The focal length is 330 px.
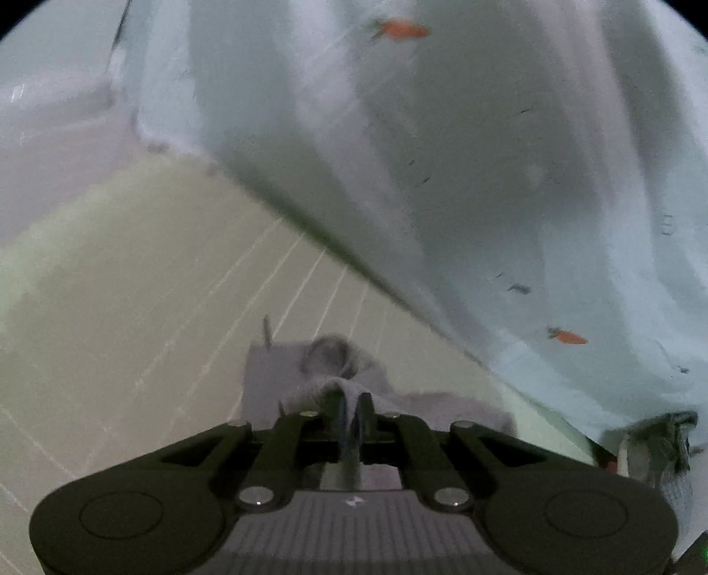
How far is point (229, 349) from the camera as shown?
28.1 centimetres

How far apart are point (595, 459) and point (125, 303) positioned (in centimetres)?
98.6

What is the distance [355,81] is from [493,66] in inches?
5.80

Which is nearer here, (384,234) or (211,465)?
(211,465)

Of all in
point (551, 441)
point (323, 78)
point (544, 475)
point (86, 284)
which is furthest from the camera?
point (551, 441)

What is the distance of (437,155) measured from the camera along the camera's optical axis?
32.3 centimetres

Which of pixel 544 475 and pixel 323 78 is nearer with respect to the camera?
pixel 544 475

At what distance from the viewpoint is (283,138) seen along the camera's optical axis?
0.347 m

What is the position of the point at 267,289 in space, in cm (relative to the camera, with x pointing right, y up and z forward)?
(-9.2, 2.6, 35.0)

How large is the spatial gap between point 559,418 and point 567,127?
617 millimetres

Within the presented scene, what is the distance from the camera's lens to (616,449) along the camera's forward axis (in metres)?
0.559

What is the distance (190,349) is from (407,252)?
0.293 metres

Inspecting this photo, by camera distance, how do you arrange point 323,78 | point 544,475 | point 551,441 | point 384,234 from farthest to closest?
point 551,441 > point 384,234 > point 323,78 > point 544,475

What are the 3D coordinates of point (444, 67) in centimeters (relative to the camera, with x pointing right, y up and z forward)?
(9.2, 24.4, 24.7)

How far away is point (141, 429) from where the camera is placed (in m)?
0.195

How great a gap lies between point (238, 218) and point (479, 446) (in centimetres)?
38.7

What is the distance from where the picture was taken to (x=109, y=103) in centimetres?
32.2

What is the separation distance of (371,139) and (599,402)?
654mm

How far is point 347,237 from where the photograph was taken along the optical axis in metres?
0.425

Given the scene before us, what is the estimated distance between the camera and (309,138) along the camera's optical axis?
1.122 ft

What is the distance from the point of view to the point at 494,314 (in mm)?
447

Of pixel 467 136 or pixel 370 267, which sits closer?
pixel 467 136

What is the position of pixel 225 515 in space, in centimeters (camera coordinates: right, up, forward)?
(-2.4, -3.9, 5.1)
